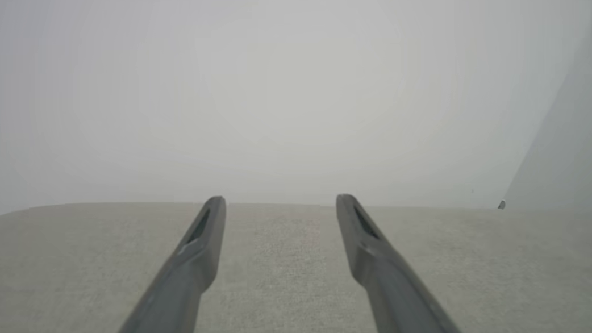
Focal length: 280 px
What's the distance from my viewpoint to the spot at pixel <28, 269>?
In camera coordinates, the spot at pixel <28, 269> has a depth of 23.5 centimeters.
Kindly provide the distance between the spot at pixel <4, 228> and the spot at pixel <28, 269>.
The spot at pixel <4, 228> and the spot at pixel <28, 269> are 9.2 centimeters apart.
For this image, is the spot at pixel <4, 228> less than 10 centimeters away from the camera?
no
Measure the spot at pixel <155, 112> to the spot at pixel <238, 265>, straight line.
In the real scene, the spot at pixel <155, 112> and the spot at pixel <238, 265> are separated by 30.9 centimeters, point to point.
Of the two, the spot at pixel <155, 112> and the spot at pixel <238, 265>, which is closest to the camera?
Of the spot at pixel <155, 112> and the spot at pixel <238, 265>, the camera is closer to the spot at pixel <238, 265>.
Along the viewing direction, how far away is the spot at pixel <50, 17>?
In this image, the depth of the spot at pixel <50, 17> is roughly 33.9 centimeters.
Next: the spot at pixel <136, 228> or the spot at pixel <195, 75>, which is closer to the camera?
Weighing the spot at pixel <136, 228> against the spot at pixel <195, 75> for camera distance, the nearer is the spot at pixel <136, 228>.
